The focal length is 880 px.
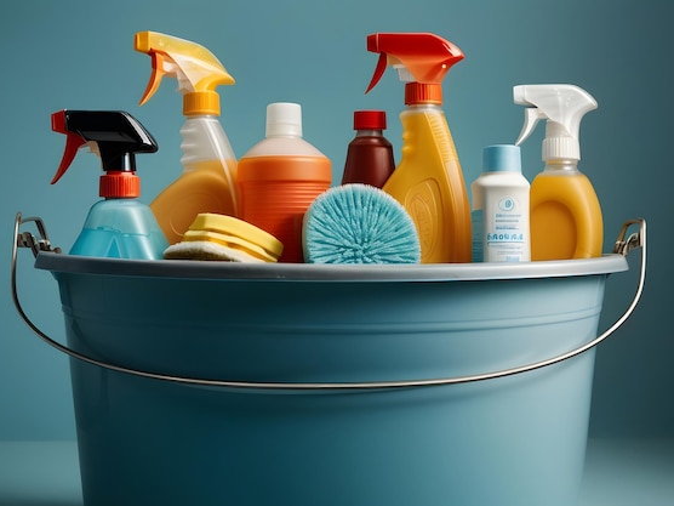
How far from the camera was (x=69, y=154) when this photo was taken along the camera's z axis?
944 mm

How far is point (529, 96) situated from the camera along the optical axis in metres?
0.97

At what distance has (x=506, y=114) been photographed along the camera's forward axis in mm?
1496

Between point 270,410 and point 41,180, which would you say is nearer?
point 270,410

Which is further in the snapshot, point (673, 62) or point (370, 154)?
point (673, 62)

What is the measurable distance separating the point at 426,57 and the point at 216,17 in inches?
26.3

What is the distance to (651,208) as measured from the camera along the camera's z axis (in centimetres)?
151

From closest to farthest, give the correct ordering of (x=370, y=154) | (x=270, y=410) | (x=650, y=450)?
(x=270, y=410) < (x=370, y=154) < (x=650, y=450)

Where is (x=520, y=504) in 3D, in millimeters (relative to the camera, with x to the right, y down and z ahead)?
(166, 227, 795)

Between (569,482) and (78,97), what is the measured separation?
104 centimetres

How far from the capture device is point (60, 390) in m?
1.55

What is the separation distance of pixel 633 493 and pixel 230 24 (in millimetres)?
979

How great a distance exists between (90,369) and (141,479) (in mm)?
118

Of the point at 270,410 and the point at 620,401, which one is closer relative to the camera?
the point at 270,410

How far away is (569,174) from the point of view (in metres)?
0.95

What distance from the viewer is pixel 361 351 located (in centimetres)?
71

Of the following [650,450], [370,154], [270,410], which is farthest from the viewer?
[650,450]

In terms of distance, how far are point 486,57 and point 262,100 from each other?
387mm

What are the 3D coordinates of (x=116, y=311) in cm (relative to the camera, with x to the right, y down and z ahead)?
(-19, 5, 77)

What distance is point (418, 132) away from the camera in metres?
0.93

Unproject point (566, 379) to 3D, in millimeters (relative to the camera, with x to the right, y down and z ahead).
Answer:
(215, 118, 824)

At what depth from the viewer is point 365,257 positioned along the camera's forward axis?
2.68 feet

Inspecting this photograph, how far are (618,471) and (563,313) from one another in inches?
27.1
